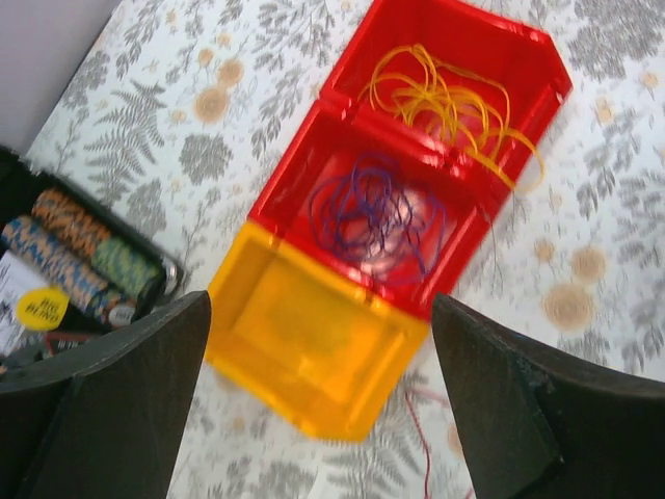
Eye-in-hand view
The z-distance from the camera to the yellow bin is 403 millimetres.
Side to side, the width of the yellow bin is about 117 millimetres.
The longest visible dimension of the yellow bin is 178 millimetres.
